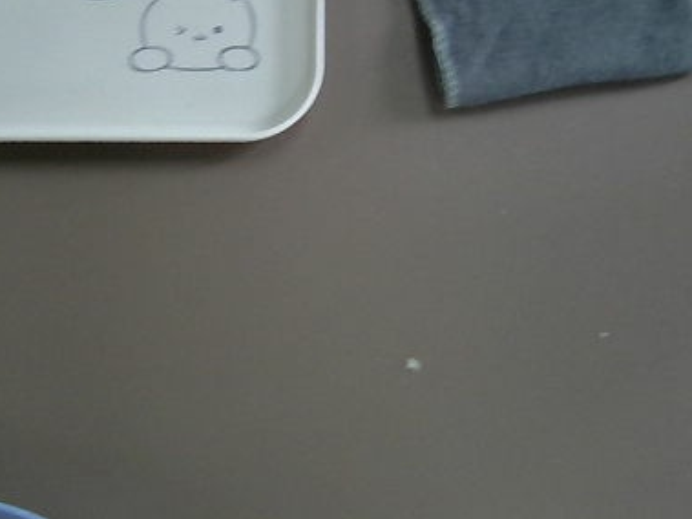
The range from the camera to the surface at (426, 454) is 37.6cm.
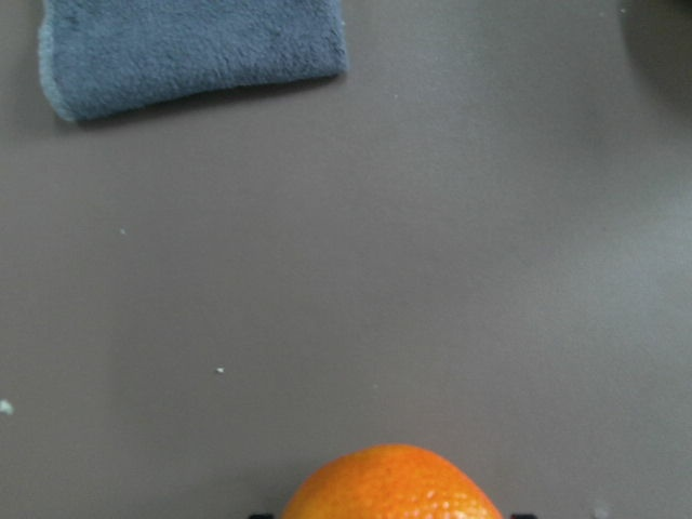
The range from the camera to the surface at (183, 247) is 20.1cm.
